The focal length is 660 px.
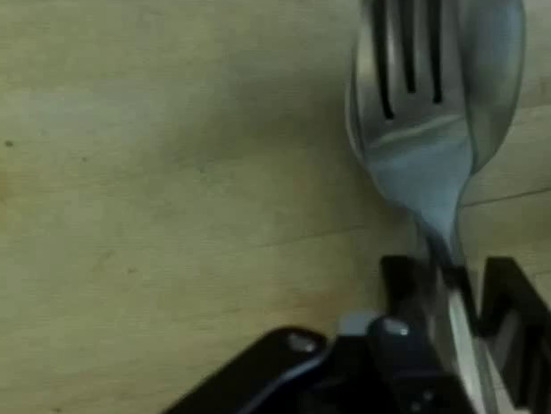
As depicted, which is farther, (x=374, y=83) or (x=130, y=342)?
(x=130, y=342)

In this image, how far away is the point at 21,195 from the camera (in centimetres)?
15.8

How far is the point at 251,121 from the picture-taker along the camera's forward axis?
15.9 cm

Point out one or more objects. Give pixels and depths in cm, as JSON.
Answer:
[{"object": "silver fork", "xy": [421, 154], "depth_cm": 15.2}, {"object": "spoon", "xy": [497, 31], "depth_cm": 14.1}]

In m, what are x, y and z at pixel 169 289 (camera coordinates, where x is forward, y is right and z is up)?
(0.167, -0.026, -0.021)

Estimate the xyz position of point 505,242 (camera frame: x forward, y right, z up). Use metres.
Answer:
(0.174, 0.062, -0.010)

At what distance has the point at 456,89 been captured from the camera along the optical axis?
145 mm

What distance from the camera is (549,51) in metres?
0.163

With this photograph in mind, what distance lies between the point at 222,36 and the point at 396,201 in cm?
5.6

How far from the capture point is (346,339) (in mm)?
131

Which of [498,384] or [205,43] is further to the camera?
[498,384]

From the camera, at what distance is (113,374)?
6.70 inches

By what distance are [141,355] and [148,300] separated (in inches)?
0.59

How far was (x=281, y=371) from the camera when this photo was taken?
0.362 feet

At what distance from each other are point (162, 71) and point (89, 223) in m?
0.040

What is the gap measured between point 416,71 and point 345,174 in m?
0.033

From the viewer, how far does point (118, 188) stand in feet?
0.523
